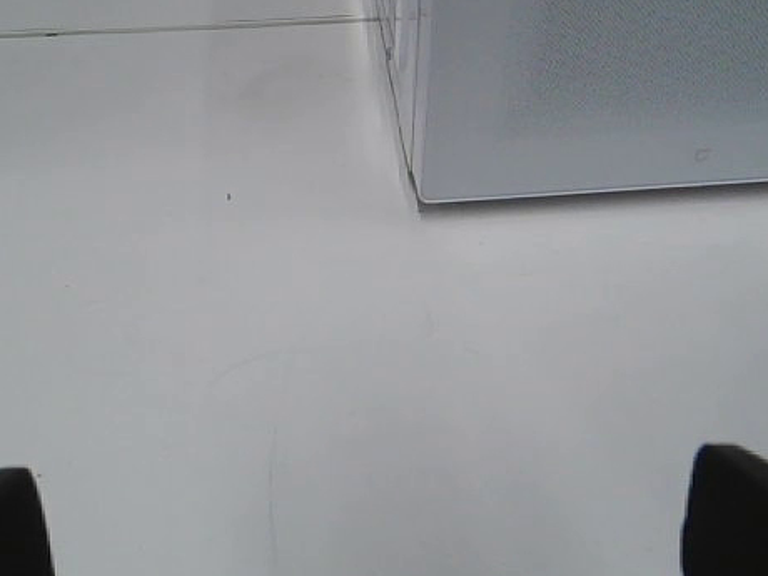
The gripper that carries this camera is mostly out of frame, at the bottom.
Q: Relative to the gripper, how far over to the left or right is the microwave at <533, 94>? Reply in plain English.
A: About 9.9 centimeters right, I think.
